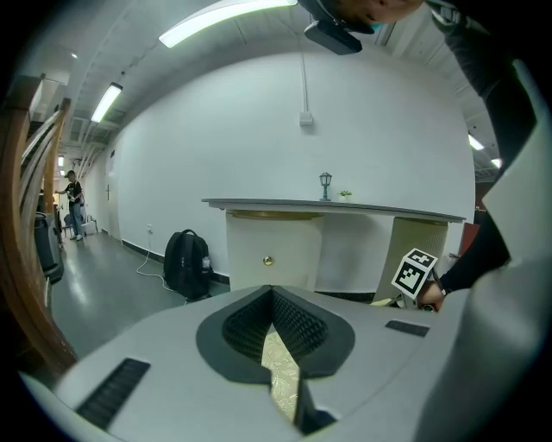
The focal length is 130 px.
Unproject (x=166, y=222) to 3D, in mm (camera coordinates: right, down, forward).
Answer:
(-1127, 26, 1140)

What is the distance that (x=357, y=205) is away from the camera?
0.282m

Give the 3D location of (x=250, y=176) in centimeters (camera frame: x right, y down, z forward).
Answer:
(-16.0, -30.4, 87.9)

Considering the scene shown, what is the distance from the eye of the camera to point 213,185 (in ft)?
3.117

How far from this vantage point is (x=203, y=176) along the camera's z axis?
96.2 centimetres

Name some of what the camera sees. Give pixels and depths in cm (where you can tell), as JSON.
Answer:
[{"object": "black backpack", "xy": [186, 263], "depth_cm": 81.5}, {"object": "seat", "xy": [281, 375]}, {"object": "white counter", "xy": [285, 242], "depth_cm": 35.7}]

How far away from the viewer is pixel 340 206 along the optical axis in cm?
28.6

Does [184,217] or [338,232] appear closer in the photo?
[338,232]

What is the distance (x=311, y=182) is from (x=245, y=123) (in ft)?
2.193

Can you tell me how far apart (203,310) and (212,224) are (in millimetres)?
1039

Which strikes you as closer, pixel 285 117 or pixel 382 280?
pixel 382 280

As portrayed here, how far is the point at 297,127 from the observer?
2.526ft

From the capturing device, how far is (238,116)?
835 millimetres

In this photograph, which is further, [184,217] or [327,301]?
[184,217]

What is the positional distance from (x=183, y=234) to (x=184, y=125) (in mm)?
1045

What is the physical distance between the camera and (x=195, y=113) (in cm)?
90.8

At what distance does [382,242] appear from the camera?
76.0 centimetres

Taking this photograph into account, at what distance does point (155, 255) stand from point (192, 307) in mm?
1914
